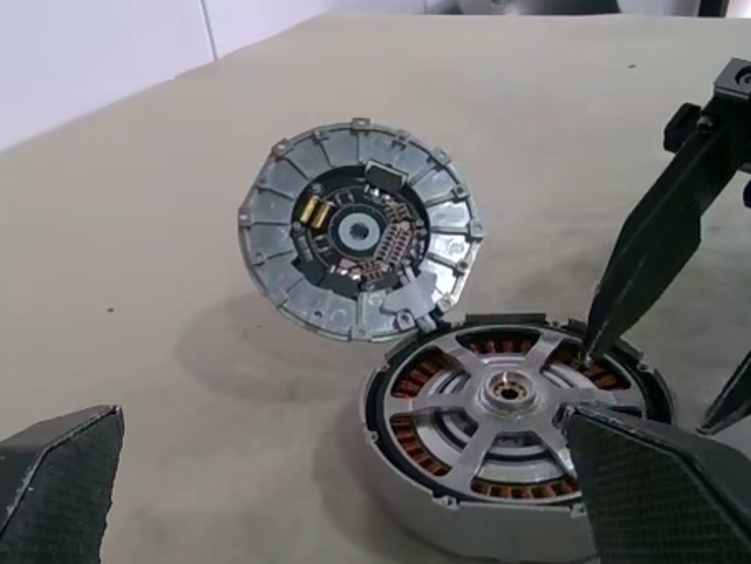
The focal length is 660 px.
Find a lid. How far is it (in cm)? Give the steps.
Location: (358, 226)
Edge pixels: (257, 178), (463, 286)
Size in pixels = sqrt((463 - 257)**2 + (286 - 178)**2) = 233 px
Actual size ~ 8.2 cm
Distance = focal length * actual size / size in pixels = 660 * 8.2 / 233 = 23.2 cm
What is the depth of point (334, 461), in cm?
21.9
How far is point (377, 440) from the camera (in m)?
0.196
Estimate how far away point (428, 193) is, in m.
0.226
